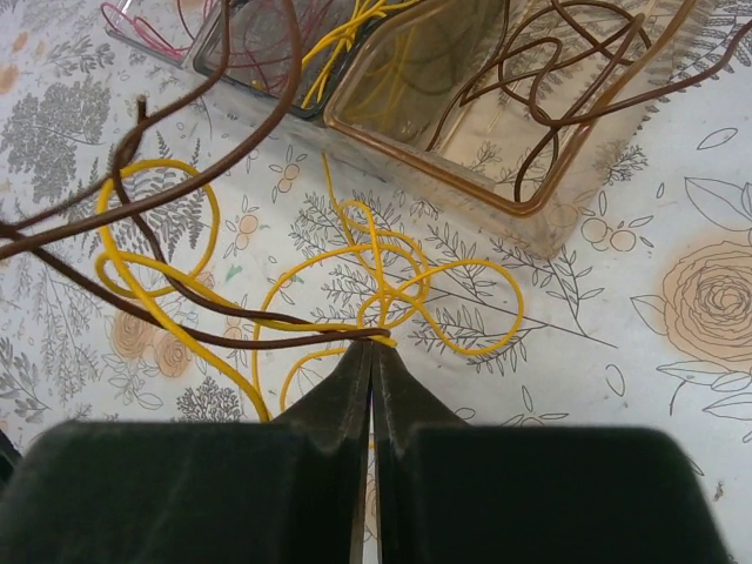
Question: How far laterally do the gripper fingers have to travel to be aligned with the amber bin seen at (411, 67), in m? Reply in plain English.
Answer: The left/right displacement of the amber bin relative to the tool tip is 0.015 m right.

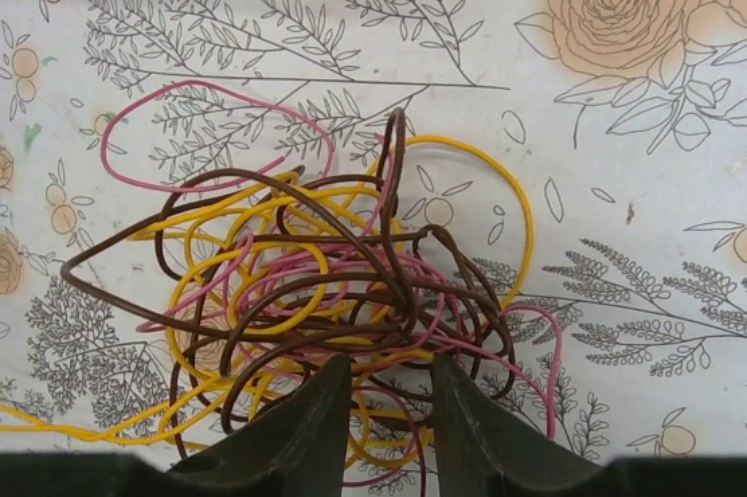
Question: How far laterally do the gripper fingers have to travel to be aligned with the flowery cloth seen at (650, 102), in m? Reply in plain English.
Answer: The left/right displacement of the flowery cloth relative to the tool tip is 0.072 m right.

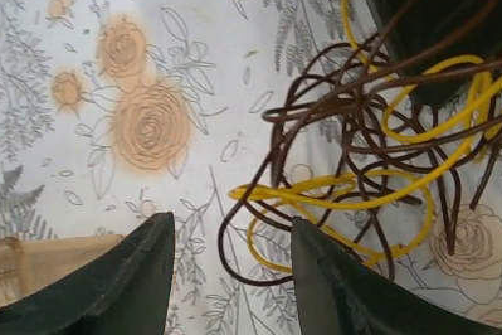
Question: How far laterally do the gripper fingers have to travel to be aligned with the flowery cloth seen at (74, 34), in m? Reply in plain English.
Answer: The left/right displacement of the flowery cloth relative to the tool tip is 0.082 m left.

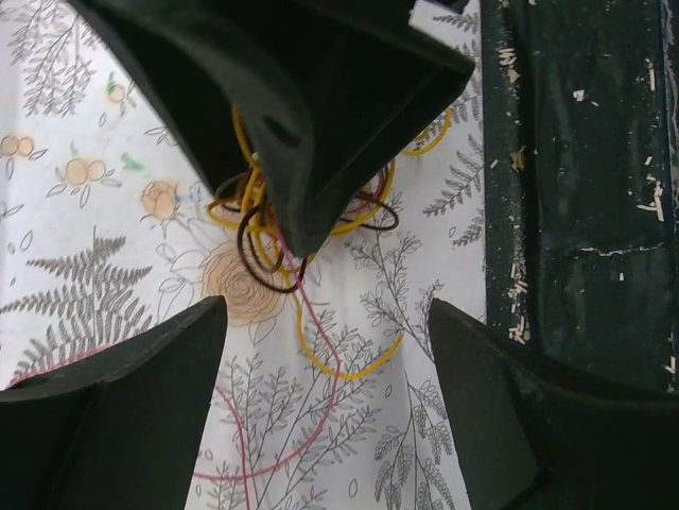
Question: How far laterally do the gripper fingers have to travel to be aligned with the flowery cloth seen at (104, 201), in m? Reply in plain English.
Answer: The left/right displacement of the flowery cloth relative to the tool tip is 0.109 m left.

